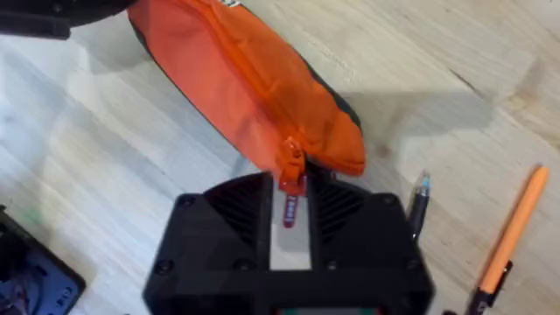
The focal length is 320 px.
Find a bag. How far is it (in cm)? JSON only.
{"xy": [240, 73], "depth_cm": 20.6}
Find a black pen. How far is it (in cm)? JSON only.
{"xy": [421, 200], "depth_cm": 26.8}
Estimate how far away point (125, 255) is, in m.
0.325
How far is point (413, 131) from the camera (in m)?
0.271
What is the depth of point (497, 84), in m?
0.257
